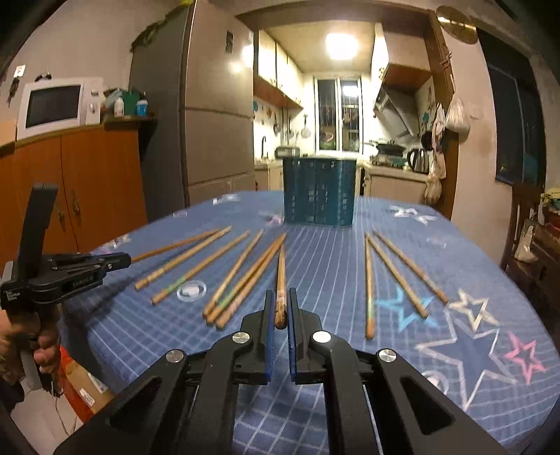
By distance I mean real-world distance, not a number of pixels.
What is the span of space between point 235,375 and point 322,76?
3941 millimetres

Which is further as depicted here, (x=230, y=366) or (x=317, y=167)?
(x=317, y=167)

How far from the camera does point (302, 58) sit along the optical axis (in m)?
2.239

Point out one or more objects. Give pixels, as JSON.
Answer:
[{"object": "chair", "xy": [525, 224]}]

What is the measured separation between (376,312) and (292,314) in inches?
5.22

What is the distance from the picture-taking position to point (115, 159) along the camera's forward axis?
69.6 centimetres

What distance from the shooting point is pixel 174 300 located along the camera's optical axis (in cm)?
21.2

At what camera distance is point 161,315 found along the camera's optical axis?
0.611ft

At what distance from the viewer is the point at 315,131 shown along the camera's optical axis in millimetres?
3206

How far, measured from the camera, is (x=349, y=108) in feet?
9.750

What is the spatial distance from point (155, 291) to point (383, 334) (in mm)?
252

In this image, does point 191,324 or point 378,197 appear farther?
point 378,197

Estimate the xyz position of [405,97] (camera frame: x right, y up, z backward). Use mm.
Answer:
(1279, 1427, -1553)

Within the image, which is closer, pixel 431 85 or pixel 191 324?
pixel 191 324

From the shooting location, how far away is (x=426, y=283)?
0.220m

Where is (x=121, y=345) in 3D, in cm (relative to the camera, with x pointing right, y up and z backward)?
(-14.3, -9.8, -13.9)

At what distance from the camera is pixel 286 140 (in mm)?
3326

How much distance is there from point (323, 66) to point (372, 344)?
3.647m
